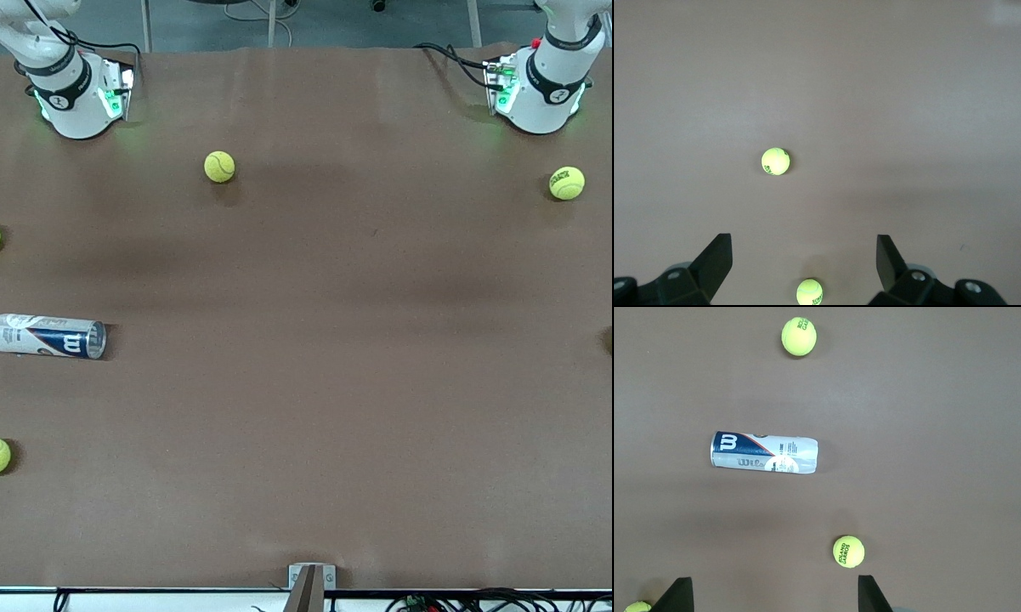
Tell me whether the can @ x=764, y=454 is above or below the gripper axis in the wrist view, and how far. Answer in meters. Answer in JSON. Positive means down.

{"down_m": -0.063}

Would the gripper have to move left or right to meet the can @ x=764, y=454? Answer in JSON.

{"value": "left"}

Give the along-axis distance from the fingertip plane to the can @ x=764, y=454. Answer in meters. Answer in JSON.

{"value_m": 0.399}

